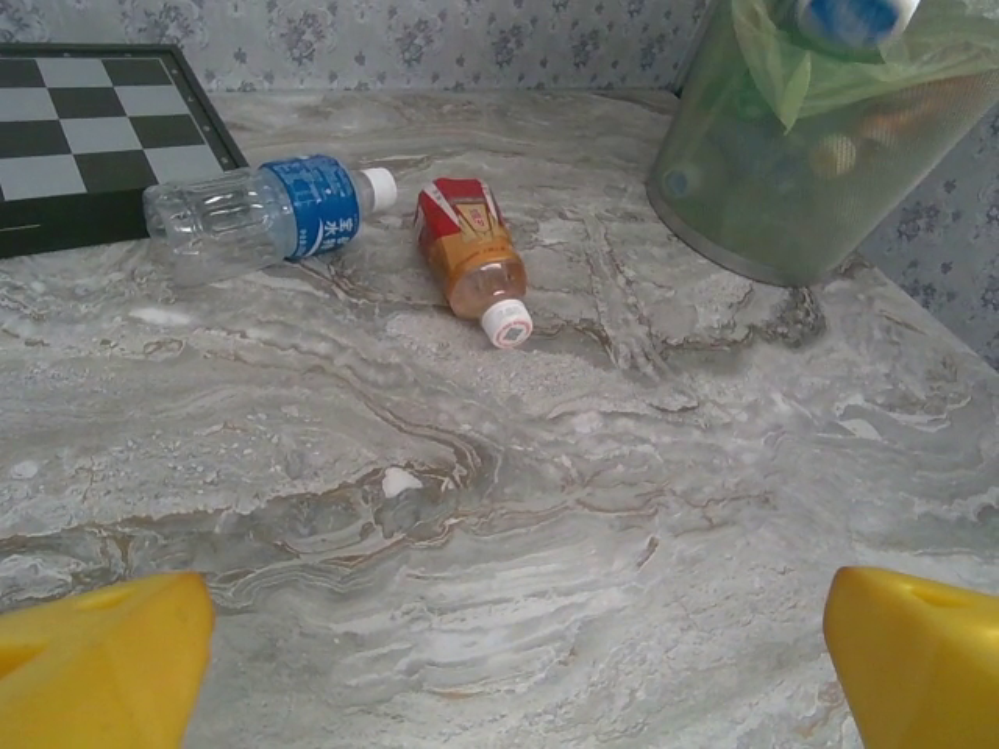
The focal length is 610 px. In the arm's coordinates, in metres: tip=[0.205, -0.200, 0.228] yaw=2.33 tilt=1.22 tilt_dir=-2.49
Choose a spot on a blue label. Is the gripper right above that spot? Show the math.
Blue label: pixel (320, 206)
Where the gripper would land: below the image
Error right in the image ≈ -0.087 m
Error up in the image ≈ 0.309 m
Image right, in the arm's axes = (cos(yaw), sin(yaw)) = (cos(2.33), sin(2.33)) = (-0.688, 0.725)
Image up, in the arm's axes = (-sin(yaw), cos(yaw)) = (-0.725, -0.688)
Move = error right × image right + error up × image up = -0.087 × (-0.688, 0.725) + 0.309 × (-0.725, -0.688) = (-0.164, -0.276) m
Target = tip + move = (0.205, -0.200) + (-0.164, -0.276) = (0.041, -0.476) m
Distance to move = √((-0.164)² + (-0.276)²) = 0.321 m
Lined up (within 0.02 m)? 0.321 ≥ 0.02, so no
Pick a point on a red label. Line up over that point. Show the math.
Red label: pixel (465, 248)
Where the gripper would land: below the image
Error right in the image ≈ 0.009 m
Error up in the image ≈ 0.299 m
Image right, in the arm's axes = (cos(yaw), sin(yaw)) = (cos(2.33), sin(2.33)) = (-0.688, 0.725)
Image up, in the arm's axes = (-sin(yaw), cos(yaw)) = (-0.725, -0.688)
Move = error right × image right + error up × image up = 0.009 × (-0.688, 0.725) + 0.299 × (-0.725, -0.688) = (-0.223, -0.199) m
Target = tip + move = (0.205, -0.200) + (-0.223, -0.199) = (-0.018, -0.399) m
Distance to move = √((-0.223)² + (-0.199)²) = 0.299 m
Already lined up (within 0.02 m)? 0.299 ≥ 0.02, so no
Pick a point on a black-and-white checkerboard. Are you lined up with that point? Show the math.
Black-and-white checkerboard: pixel (95, 142)
Where the gripper would land: below the image
Error right in the image ≈ -0.236 m
Error up in the image ≈ 0.337 m
Image right, in the arm's axes = (cos(yaw), sin(yaw)) = (cos(2.33), sin(2.33)) = (-0.688, 0.725)
Image up, in the arm's axes = (-sin(yaw), cos(yaw)) = (-0.725, -0.688)
Move = error right × image right + error up × image up = -0.236 × (-0.688, 0.725) + 0.337 × (-0.725, -0.688) = (-0.082, -0.403) m
Target = tip + move = (0.205, -0.200) + (-0.082, -0.403) = (0.123, -0.603) m
Distance to move = √((-0.082)² + (-0.403)²) = 0.411 m
Lined up (within 0.02 m)? 0.411 ≥ 0.02, so no
